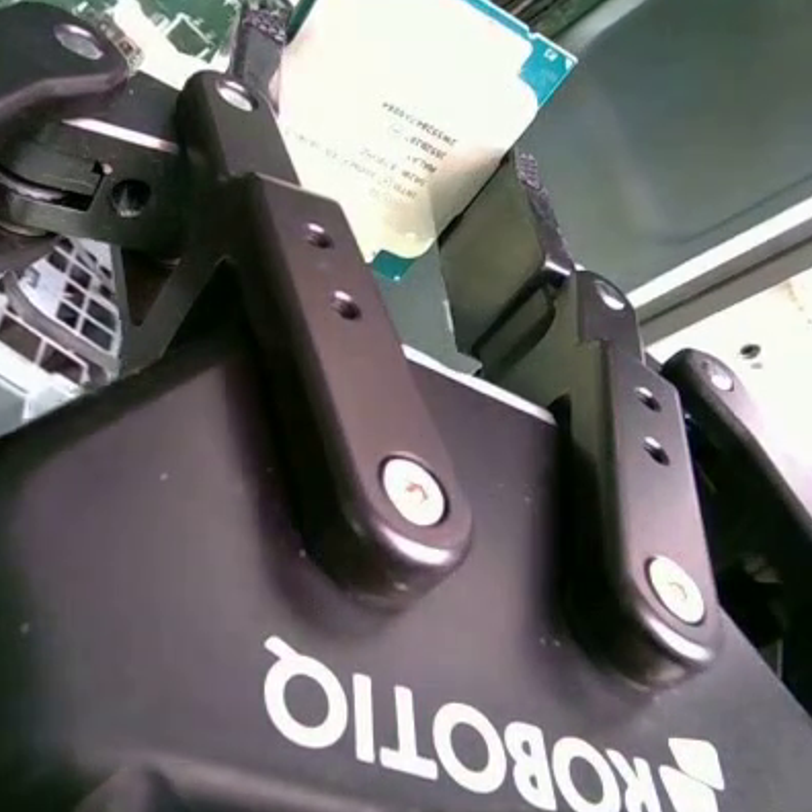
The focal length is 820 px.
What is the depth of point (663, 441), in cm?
8.5
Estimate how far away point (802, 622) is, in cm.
8.7
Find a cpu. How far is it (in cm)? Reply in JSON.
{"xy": [425, 66], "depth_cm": 12.7}
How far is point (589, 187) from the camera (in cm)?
24.7
